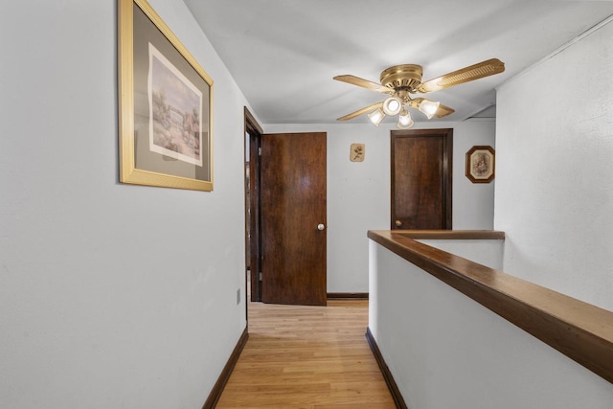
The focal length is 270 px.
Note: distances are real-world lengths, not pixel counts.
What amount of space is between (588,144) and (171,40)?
7.38 ft

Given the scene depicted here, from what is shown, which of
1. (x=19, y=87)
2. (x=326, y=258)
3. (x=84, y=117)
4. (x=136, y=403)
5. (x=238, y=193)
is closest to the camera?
(x=19, y=87)

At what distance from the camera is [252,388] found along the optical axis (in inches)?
68.4

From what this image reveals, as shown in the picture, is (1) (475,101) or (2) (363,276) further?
(2) (363,276)

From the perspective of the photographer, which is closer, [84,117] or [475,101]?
[84,117]

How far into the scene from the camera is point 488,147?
3.26m

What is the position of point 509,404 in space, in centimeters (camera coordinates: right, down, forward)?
(51, 50, 68)

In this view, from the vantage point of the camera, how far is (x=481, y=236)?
224cm

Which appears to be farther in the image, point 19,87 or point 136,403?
point 136,403

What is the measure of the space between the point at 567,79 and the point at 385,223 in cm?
206

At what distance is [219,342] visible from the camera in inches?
68.0

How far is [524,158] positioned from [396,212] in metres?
1.52

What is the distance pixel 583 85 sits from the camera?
61.7 inches

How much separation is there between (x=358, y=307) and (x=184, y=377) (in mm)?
2180

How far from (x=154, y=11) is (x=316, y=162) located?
224 centimetres

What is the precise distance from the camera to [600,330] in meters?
0.47

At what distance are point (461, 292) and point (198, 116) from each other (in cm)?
138

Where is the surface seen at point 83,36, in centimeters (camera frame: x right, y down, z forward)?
(-58, -44, 70)

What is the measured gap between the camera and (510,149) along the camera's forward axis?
2.17m

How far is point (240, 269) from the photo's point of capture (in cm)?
229

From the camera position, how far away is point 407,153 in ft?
11.0

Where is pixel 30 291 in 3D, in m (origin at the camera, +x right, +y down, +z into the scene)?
(-0.59, 0.19, 0.57)

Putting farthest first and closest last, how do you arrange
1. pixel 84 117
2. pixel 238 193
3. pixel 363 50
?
pixel 238 193 > pixel 363 50 > pixel 84 117
